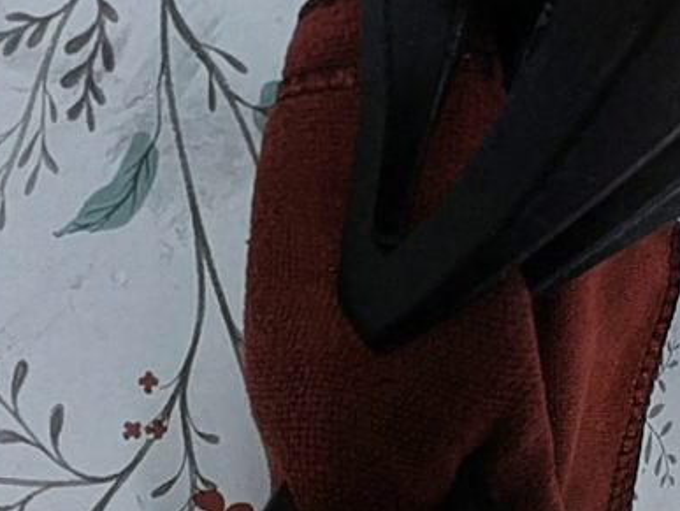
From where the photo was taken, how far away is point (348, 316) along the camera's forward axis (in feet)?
0.300

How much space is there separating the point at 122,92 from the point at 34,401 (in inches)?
2.53

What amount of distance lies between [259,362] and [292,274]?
0.015 meters

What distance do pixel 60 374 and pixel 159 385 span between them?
20 mm

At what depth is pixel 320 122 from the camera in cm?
9.3

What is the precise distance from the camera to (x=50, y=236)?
108mm

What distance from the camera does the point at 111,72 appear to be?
0.113 m

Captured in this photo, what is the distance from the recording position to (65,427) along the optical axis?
0.107 metres

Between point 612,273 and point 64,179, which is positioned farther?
point 612,273

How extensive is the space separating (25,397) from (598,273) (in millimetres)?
127

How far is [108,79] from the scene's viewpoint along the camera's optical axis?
0.370ft

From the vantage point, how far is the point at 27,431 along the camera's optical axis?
0.341ft

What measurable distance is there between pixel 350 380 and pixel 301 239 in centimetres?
2.3

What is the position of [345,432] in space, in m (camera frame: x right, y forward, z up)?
(0.001, 0.086, -0.026)

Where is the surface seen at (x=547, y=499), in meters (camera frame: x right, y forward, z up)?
(0.035, 0.095, -0.043)

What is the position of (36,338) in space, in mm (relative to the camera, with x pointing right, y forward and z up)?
(-59, 106, -17)

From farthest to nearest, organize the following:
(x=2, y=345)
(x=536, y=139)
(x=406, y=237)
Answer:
(x=2, y=345)
(x=406, y=237)
(x=536, y=139)

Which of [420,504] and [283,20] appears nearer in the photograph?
[420,504]

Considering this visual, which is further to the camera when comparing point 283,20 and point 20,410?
point 283,20

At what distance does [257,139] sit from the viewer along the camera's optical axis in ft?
0.410

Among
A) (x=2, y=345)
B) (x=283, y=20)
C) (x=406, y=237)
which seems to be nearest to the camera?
(x=406, y=237)

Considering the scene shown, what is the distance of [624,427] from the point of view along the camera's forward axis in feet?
0.475

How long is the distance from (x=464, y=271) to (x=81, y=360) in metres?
0.077
